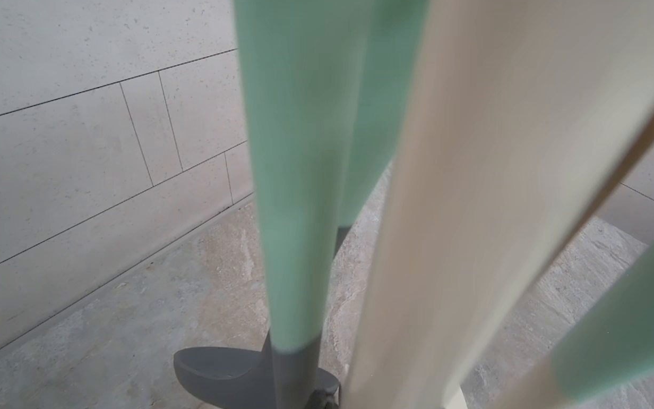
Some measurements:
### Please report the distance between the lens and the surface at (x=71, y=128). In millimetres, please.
About 350 mm.

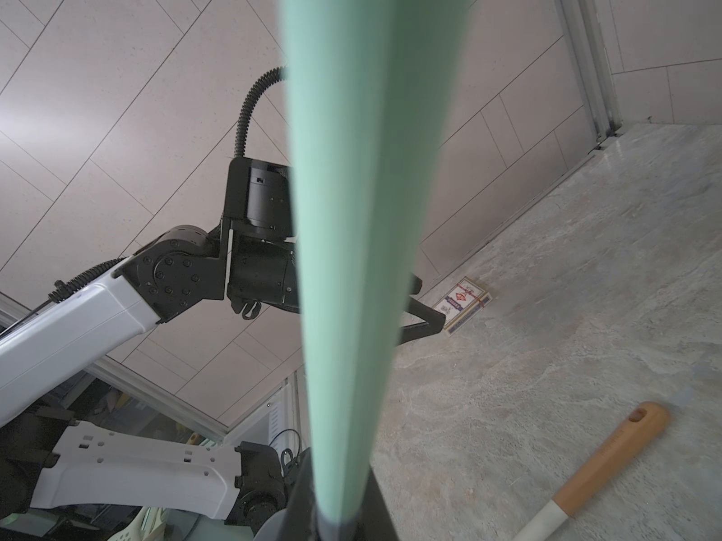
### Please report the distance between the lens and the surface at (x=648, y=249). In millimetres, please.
About 417 mm.

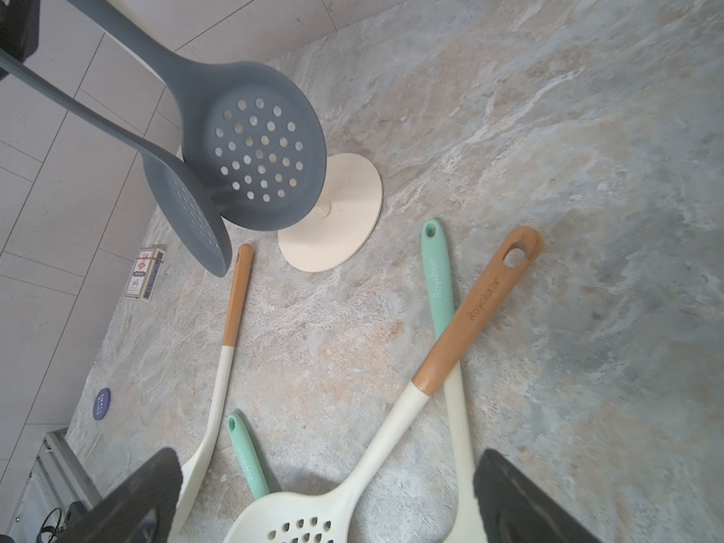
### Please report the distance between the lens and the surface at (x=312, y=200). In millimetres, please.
About 239 mm.

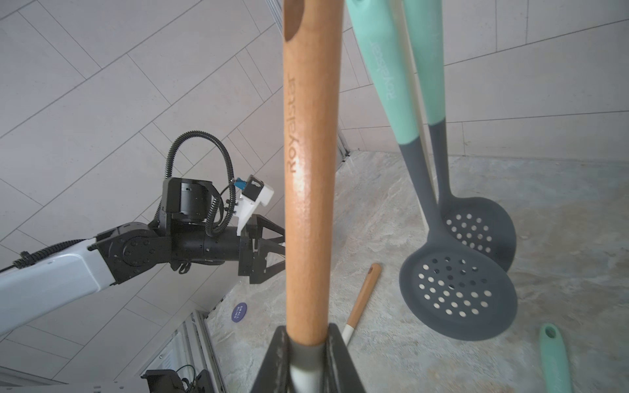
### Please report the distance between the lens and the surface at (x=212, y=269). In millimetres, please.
About 706 mm.

